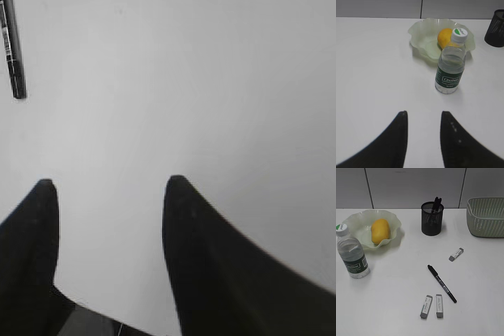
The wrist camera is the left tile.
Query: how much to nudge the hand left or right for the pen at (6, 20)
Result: 2.9 in to the left
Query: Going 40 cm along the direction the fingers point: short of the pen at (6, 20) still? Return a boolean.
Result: false
